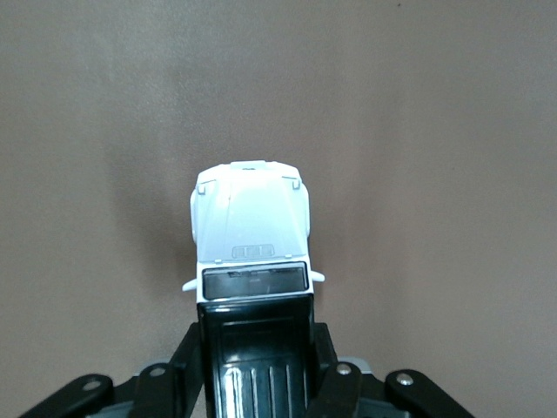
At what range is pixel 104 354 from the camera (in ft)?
0.545

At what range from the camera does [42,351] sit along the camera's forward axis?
0.162 m

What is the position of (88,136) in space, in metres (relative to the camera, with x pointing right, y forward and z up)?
(-0.090, 0.156, 0.036)

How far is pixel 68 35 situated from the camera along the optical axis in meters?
0.151

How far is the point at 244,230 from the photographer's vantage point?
137 millimetres

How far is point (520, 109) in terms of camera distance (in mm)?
184

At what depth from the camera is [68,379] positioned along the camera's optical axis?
165 millimetres

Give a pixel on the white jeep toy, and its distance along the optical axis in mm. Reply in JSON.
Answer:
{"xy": [251, 231], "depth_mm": 137}

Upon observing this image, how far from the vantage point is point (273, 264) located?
13.5 centimetres

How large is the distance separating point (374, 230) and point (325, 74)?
84 millimetres

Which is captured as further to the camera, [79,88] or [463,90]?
[463,90]

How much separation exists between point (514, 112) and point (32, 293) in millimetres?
265

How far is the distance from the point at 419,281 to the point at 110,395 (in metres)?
0.153

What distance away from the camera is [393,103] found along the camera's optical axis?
0.571 feet

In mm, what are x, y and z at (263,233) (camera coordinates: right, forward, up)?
(-7, 138, -9)

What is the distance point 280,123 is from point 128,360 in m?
0.141

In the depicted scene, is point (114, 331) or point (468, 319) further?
point (468, 319)

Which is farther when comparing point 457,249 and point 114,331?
point 457,249
